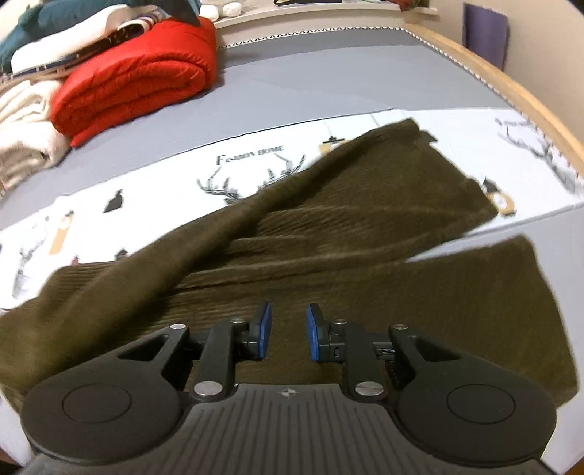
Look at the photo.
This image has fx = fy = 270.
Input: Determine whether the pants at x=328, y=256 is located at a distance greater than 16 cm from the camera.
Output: yes
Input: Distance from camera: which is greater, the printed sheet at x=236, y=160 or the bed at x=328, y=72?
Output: The bed is deeper.
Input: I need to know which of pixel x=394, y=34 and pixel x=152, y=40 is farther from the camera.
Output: Pixel x=394, y=34.
